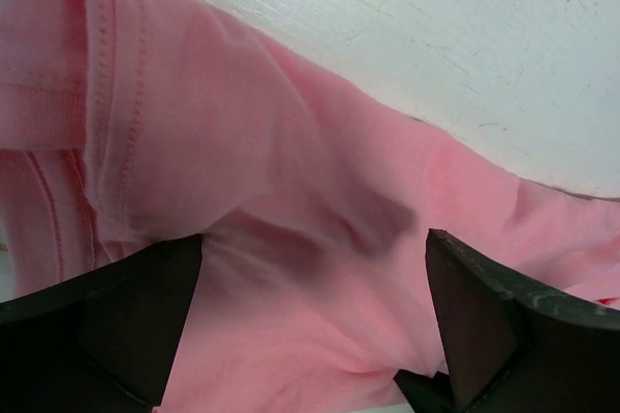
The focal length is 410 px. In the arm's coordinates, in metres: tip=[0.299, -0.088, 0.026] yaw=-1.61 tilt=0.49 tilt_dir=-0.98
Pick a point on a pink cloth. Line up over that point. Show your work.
Pink cloth: pixel (158, 120)
Spot straight below the gripper: (303, 227)
Error right in the image ~ -0.041 m
Error up in the image ~ 0.052 m
Image right, in the arm's axes = (cos(yaw), sin(yaw)) = (cos(-1.61), sin(-1.61)) = (-0.039, -0.999)
Image up, in the arm's axes = (-sin(yaw), cos(yaw)) = (0.999, -0.039)
Move = error right * image right + error up * image up = -0.041 * (-0.039, -0.999) + 0.052 * (0.999, -0.039) = (0.054, 0.039) m
Goal = tip + move = (0.299, -0.088) + (0.054, 0.039) = (0.353, -0.049) m
Length of the move = sqrt(0.054**2 + 0.039**2) = 0.067 m
Lined up already (within 0.02 m)? 0.067 >= 0.02, so no
